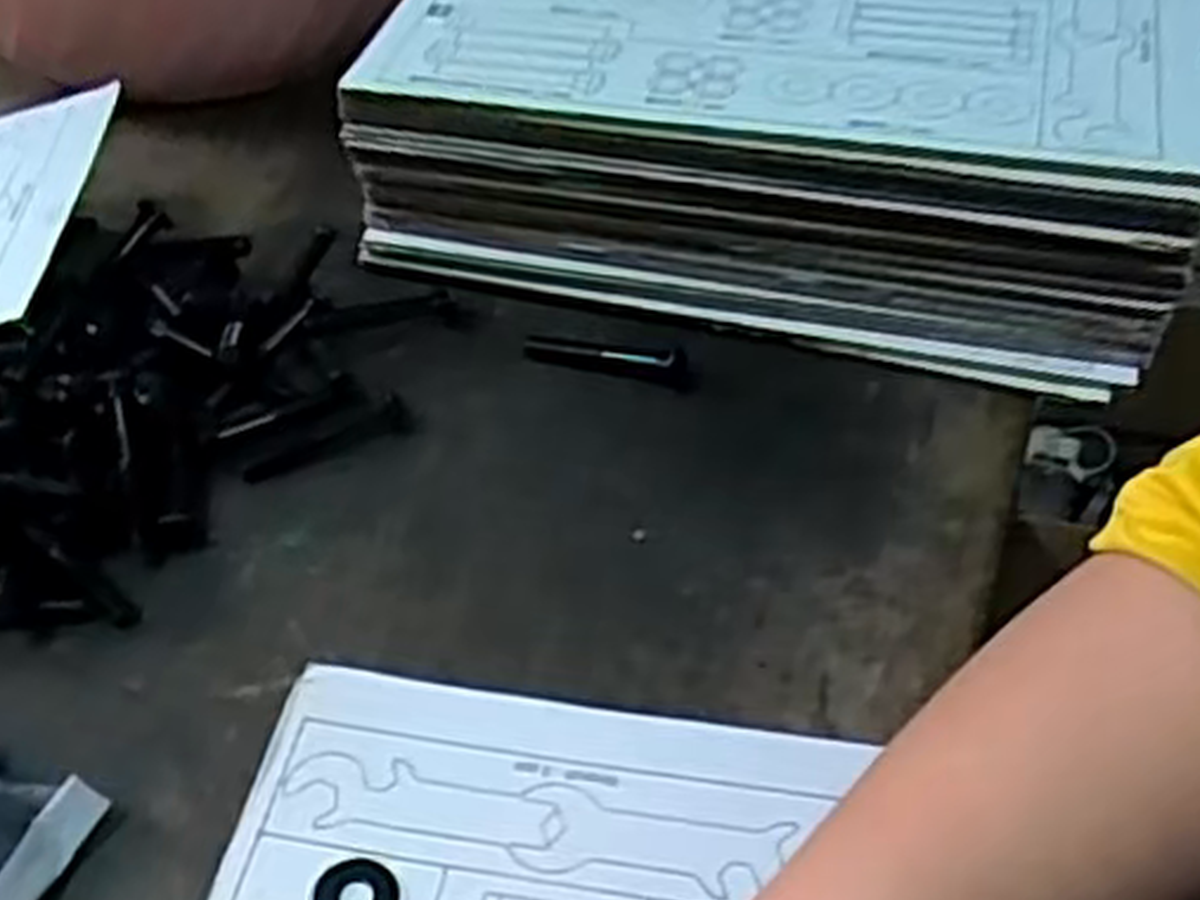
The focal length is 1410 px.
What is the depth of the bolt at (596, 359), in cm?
58.5
